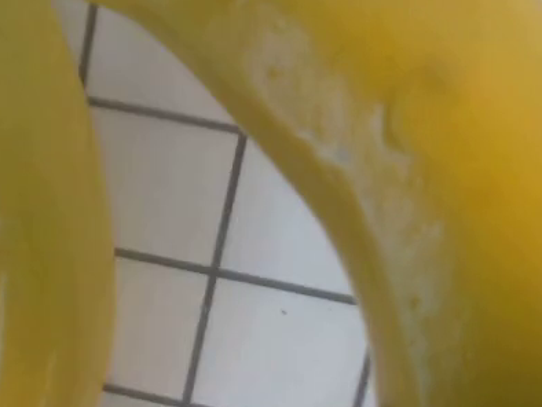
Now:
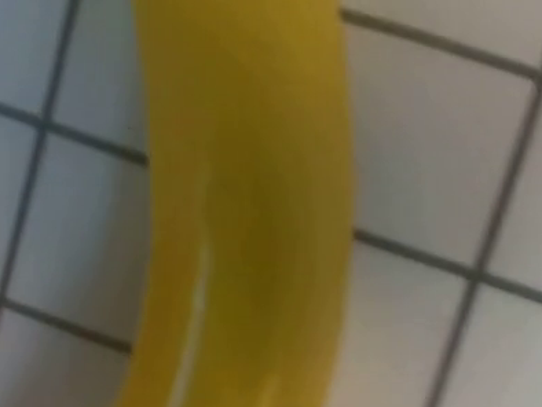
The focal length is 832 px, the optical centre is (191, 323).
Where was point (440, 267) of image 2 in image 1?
[185, 269]
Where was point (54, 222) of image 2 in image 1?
out of view
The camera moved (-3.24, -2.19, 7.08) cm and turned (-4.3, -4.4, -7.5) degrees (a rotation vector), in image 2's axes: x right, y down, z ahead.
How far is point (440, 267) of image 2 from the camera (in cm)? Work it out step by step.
Match in image 1: (185, 269)
Lens distortion: small
Corrected for the turn = (185, 269) rotated by (4.3, 4.4, 7.5) degrees = (260, 210)
Disparity in x = 260 − 440 = -180 px
Pixels from centre = 260 − 191 = 69 px
Depth = (focal length × move right − pixels from centre × move ahead) / disparity = (832 × (-3.24) − 69 × 7.08) / (-180) = (-2695.68 − 488.52) / (-180) = -3184.2 / (-180) = 17.7 cm
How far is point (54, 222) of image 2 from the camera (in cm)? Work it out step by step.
Match in image 1: out of view, so can't triangulate
Depth by eye ≈ 18.0 cm
